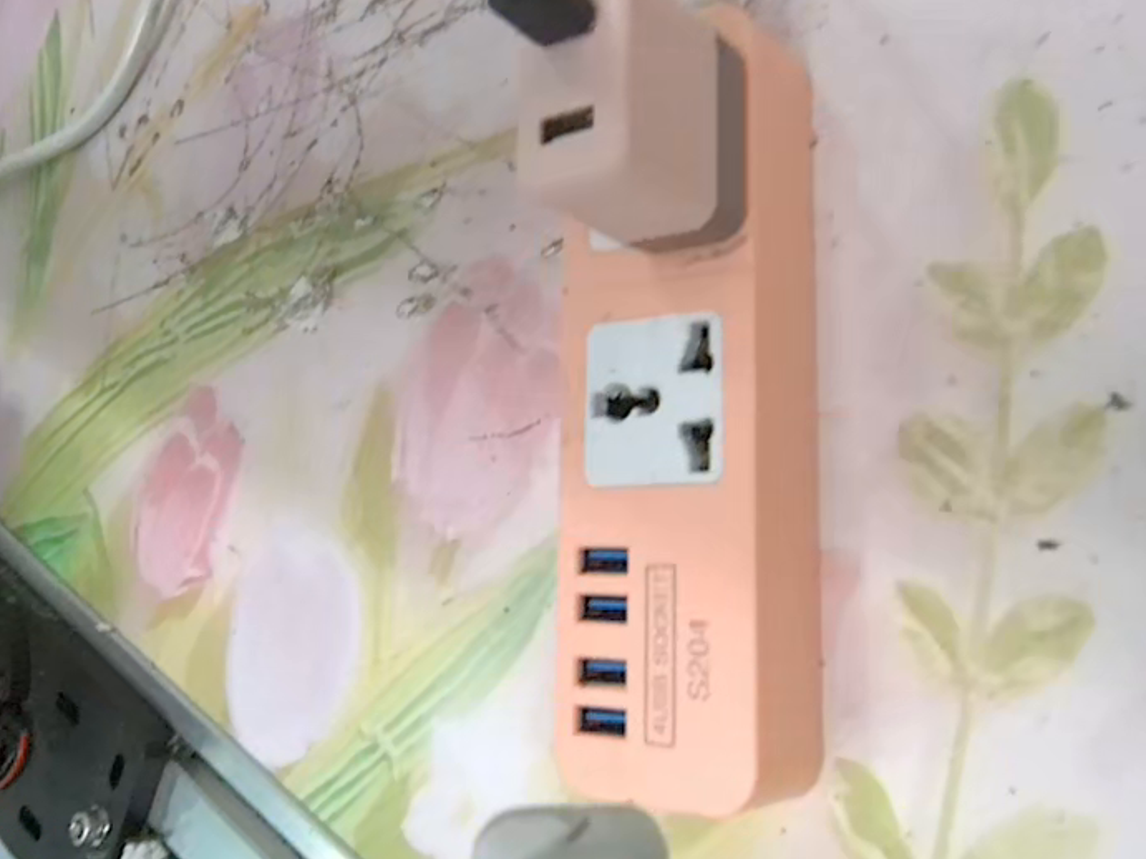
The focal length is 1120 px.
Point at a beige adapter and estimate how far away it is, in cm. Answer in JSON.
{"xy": [665, 110], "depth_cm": 20.9}
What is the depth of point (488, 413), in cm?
30.6
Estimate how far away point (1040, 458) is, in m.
0.22
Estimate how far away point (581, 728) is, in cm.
24.1
